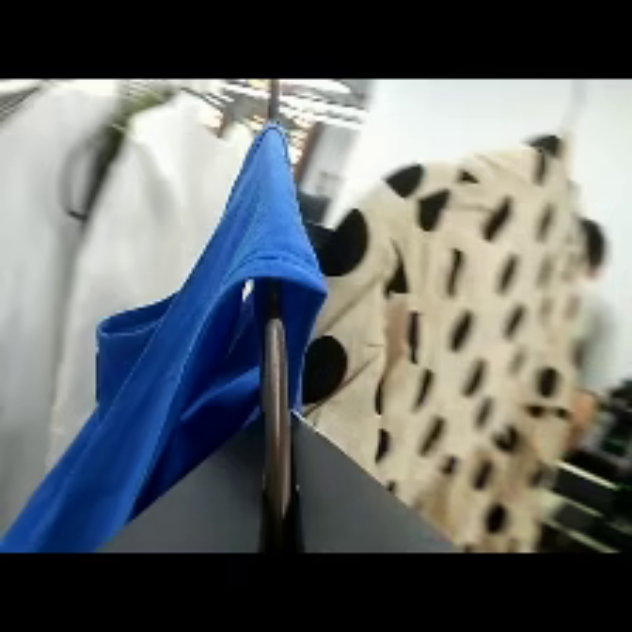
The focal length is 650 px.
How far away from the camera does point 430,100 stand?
2.995m

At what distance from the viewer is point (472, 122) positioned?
290.0 cm
